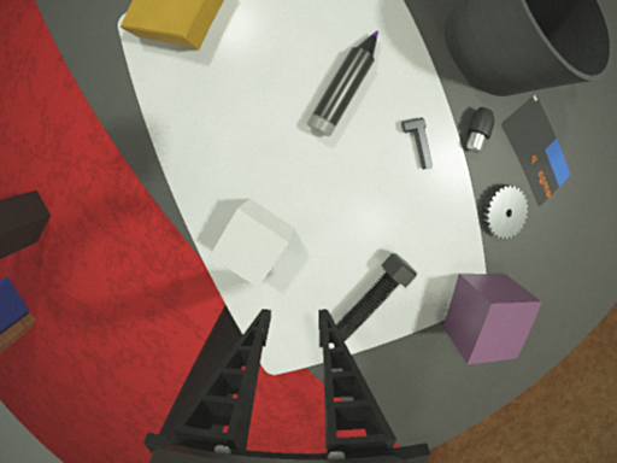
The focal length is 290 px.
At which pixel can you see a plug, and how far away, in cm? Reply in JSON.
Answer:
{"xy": [480, 128], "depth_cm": 17.2}

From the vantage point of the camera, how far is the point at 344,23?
0.168 meters

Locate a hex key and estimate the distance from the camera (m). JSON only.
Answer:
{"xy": [421, 140], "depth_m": 0.183}

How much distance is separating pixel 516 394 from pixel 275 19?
19.12 inches

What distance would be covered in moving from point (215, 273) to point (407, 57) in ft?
0.728

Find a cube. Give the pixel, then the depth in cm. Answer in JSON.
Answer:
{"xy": [489, 317], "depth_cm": 16.9}

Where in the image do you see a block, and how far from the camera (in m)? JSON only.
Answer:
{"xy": [252, 242], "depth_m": 0.174}

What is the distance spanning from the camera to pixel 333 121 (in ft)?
0.570

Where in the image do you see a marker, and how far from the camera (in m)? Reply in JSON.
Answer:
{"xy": [344, 86], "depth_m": 0.166}

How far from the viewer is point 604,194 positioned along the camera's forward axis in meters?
0.195

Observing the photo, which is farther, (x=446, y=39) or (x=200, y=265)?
(x=200, y=265)

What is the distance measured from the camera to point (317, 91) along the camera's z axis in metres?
0.183

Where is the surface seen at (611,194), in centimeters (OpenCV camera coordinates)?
(34.3, -4.2, 19.5)

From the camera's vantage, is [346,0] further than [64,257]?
No

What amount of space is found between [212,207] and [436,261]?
180 millimetres

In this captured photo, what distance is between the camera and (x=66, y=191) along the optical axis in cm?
89.6

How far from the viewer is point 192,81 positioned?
181 mm

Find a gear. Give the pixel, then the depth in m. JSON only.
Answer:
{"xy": [498, 214], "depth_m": 0.194}

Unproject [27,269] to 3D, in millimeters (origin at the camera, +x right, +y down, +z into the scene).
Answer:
(-1506, 203, 1010)

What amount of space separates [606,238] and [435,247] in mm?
250

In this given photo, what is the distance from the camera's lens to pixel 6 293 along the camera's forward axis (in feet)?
3.200

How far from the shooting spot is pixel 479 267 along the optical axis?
217 mm

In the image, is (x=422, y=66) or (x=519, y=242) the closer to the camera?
(x=422, y=66)
